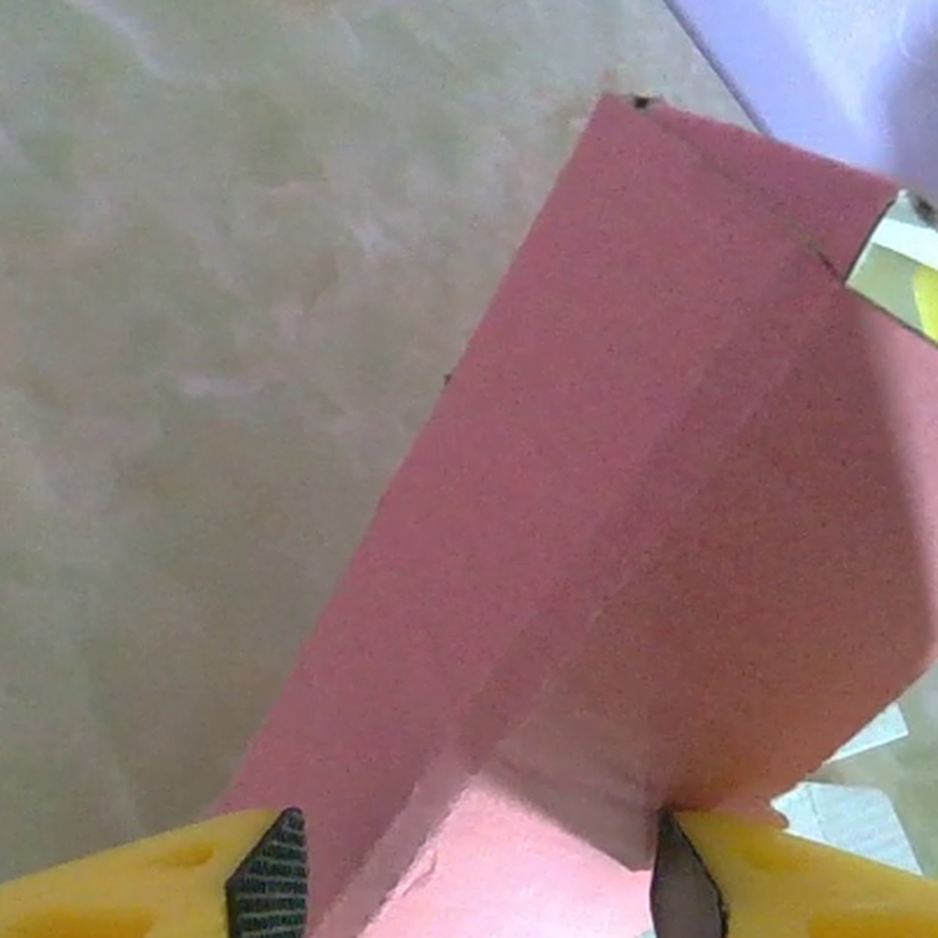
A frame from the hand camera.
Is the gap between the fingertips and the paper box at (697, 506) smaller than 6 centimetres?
yes

